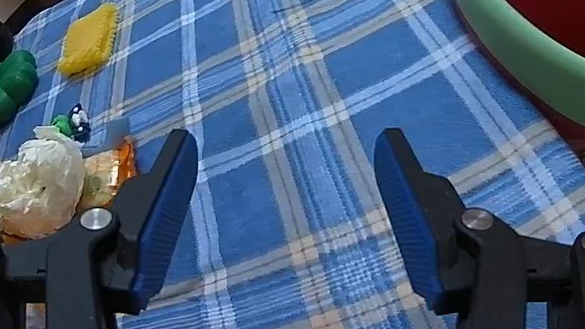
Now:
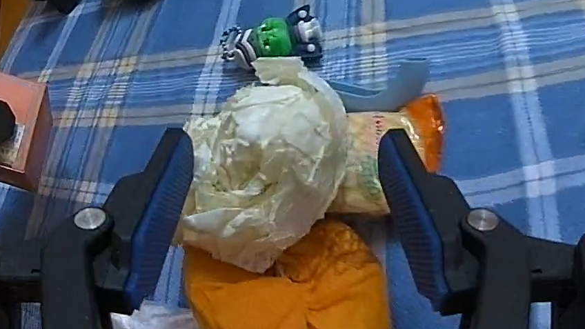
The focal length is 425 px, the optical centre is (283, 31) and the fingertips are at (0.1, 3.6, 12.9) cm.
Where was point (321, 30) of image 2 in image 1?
[87, 116]
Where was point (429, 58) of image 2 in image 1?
[142, 118]
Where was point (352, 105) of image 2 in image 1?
[90, 153]
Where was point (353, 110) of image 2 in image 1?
[89, 155]
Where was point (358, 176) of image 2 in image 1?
[96, 188]
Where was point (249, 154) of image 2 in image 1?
[31, 169]
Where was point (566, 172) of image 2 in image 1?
[213, 165]
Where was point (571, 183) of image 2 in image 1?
[218, 172]
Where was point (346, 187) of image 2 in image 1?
[91, 194]
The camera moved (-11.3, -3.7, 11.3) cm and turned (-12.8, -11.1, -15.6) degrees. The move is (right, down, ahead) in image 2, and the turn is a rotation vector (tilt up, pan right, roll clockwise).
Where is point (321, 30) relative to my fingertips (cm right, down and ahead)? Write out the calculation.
Match in image 1: (87, 116)
Lens distortion: too large to triangulate
Estimated depth ≈ 21.8 cm
Right of the camera = (x − centre x) × depth ÷ focal length = (321 − 283) × 21.8 ÷ 425 = 1.9 cm
Down from the camera = (y − centre y) × depth ÷ focal length = (30 − 31) × 21.8 ÷ 425 = -0.1 cm
Offset = (right, down, depth) − fingertips = (1.9, -0.1, 21.8) − (0.1, 3.6, 12.9) = (1.8, -3.7, 8.9) cm
If I closed now, would that point be between the fingertips? no
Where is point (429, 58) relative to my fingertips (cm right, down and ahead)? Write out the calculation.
Match in image 1: (142, 118)
Lens distortion: too large to triangulate
Estimated depth ≈ 18.5 cm
Right of the camera ≈ 6.6 cm
Down from the camera ≈ 1.3 cm
Offset = (right, down, depth) − fingertips = (6.6, 1.3, 18.5) − (0.1, 3.6, 12.9) = (6.5, -2.3, 5.6) cm
If I closed now, would that point be between the fingertips? no
